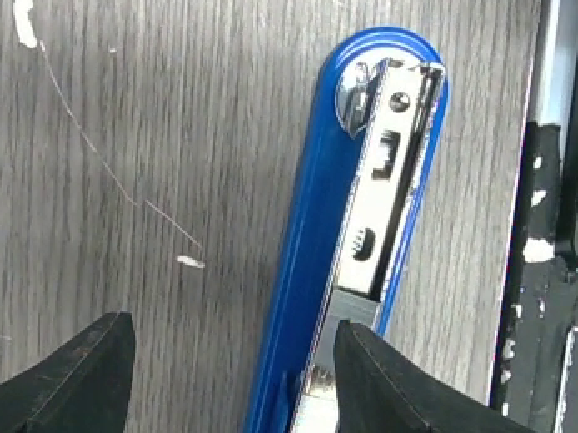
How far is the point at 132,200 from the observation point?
0.629 ft

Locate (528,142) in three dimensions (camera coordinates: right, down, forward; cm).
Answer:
(7.1, -2.2, 20.2)

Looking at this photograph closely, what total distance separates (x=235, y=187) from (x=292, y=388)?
61 mm

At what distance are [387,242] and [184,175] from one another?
0.207 ft

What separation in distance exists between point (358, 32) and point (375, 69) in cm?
1.2

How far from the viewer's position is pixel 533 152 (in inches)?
7.94

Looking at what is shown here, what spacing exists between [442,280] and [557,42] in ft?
0.254

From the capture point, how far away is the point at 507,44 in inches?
7.85

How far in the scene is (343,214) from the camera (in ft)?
0.555

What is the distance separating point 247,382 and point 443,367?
2.40 inches

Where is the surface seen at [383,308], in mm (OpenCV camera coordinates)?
(26, 25, 179)

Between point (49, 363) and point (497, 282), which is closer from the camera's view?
point (49, 363)

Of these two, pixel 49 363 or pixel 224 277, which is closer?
pixel 49 363

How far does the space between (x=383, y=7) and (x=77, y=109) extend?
94 mm

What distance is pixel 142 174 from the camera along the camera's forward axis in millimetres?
192

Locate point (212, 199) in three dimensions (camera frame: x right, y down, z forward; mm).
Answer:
(-23, -5, 194)

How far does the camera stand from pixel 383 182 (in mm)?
171

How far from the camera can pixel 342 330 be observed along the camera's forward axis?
135 millimetres

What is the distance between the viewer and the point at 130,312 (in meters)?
0.193

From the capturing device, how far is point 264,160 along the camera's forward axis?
19.5cm
